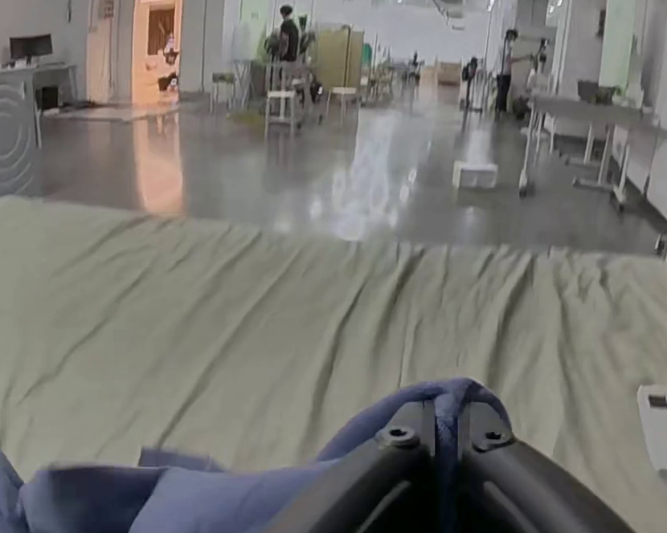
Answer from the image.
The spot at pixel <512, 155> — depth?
Roughly 430 cm
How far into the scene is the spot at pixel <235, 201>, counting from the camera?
Roughly 288 cm
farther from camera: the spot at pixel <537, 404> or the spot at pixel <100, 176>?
The spot at pixel <100, 176>
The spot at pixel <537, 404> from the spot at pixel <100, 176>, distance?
Roughly 376 cm
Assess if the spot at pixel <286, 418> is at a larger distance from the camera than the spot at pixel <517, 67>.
No
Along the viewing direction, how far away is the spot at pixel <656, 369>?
Roughly 54 cm
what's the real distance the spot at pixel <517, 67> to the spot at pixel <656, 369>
Roughly 685 cm
